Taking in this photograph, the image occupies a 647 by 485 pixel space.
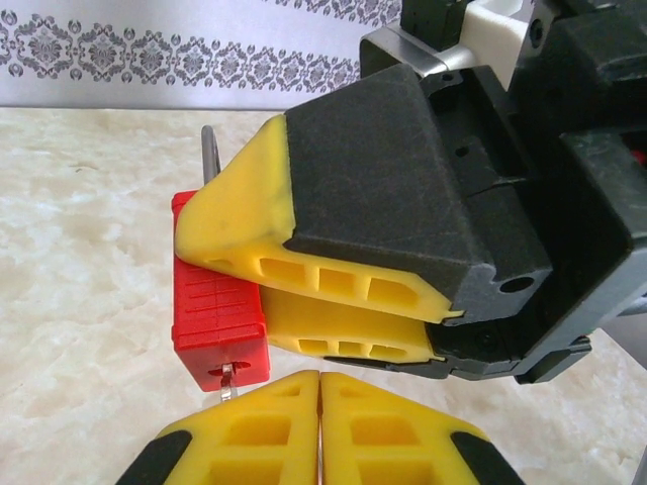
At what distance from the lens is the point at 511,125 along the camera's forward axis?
0.294ft

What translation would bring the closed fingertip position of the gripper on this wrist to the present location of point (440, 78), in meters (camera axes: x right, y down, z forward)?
(0.031, -0.077, 0.007)

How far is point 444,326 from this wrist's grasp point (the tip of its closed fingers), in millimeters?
36

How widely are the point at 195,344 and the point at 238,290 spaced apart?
0.015 meters

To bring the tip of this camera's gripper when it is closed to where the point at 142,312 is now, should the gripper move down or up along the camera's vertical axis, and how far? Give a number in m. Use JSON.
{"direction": "down", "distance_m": 0.024}

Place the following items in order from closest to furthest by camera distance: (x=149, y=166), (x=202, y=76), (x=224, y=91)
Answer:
(x=149, y=166) → (x=202, y=76) → (x=224, y=91)

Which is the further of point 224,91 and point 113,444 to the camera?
point 224,91

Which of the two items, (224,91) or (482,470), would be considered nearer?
(482,470)

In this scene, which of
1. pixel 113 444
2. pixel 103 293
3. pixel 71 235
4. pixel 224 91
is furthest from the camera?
pixel 224 91

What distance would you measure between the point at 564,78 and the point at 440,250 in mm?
39

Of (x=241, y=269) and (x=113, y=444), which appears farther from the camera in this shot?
(x=113, y=444)

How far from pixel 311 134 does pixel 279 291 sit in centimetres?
5.3

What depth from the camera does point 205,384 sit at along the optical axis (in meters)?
0.105

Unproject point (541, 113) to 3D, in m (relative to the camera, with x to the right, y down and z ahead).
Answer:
(0.045, -0.027, 0.079)

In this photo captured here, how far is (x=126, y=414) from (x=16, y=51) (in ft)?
1.355

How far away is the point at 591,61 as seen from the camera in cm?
6.5

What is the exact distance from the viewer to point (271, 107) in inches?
27.71

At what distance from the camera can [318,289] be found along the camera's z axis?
8.9cm

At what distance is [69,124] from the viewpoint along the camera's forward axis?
1.558 feet

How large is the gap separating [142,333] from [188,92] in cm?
39.8

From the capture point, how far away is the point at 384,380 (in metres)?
0.394

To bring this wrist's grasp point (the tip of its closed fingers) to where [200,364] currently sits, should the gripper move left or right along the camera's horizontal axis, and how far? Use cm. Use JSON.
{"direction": "left", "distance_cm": 2.8}

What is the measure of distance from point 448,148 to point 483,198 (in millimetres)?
16

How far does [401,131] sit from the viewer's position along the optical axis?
8.3cm

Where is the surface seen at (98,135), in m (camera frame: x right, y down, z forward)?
(-0.267, -0.135, 0.483)

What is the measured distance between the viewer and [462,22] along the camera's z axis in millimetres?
129

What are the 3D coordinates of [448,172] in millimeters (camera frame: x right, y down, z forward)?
(25, -14, 77)
